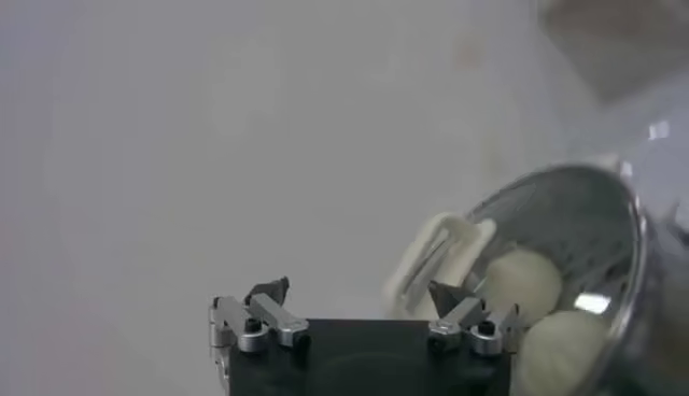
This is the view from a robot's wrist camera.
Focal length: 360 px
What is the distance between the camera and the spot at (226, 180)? 0.615 meters
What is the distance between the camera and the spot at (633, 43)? 0.778 meters
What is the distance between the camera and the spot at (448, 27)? 0.729 meters
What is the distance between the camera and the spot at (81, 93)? 0.587 meters
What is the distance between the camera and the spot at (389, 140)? 0.683 meters
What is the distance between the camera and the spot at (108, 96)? 0.595 meters
